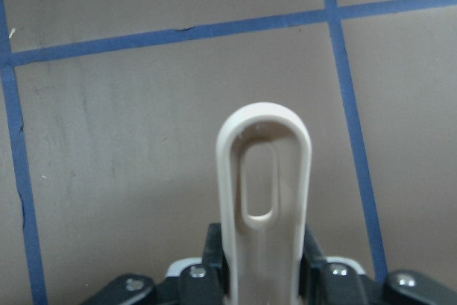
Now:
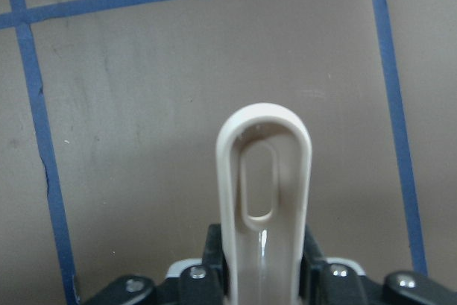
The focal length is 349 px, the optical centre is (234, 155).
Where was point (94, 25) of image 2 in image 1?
[74, 68]
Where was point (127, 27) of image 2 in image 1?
[106, 71]
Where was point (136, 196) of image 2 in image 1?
[110, 230]
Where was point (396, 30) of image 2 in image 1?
[355, 74]
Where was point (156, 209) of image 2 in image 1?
[128, 242]
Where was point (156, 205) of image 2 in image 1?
[129, 239]
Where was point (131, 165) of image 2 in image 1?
[105, 200]
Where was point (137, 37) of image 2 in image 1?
[115, 80]
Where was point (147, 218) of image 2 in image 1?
[119, 251]
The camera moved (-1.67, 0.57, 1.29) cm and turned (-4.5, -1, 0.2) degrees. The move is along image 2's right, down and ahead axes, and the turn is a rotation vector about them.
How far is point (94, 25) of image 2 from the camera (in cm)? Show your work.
Same point in image 1: (74, 68)
Lens distortion: small
With the camera's turn undone = (74, 68) rotated by (4.5, 1, -0.2) degrees = (77, 40)
Shift in x = 77 - 94 = -17 px
Pixels from centre = 77 - 234 = -157 px
Depth = (focal length · move right - pixels from centre · move ahead) / shift = (349 · (-1.67) - (-157) · 1.29) / (-17) = (-582.83 - (-202.53)) / (-17) = -380.3 / (-17) = 22.4 cm
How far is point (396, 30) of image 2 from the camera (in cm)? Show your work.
Same point in image 1: (355, 74)
Lens distortion: small
With the camera's turn undone = (355, 74) rotated by (4.5, 1, -0.2) degrees = (364, 43)
Shift in x = 364 - 396 = -32 px
Pixels from centre = 364 - 234 = 130 px
Depth = (focal length · move right - pixels from centre · move ahead) / shift = (349 · (-1.67) - 130 · 1.29) / (-32) = (-582.83 - 167.7) / (-32) = -750.53 / (-32) = 23.5 cm
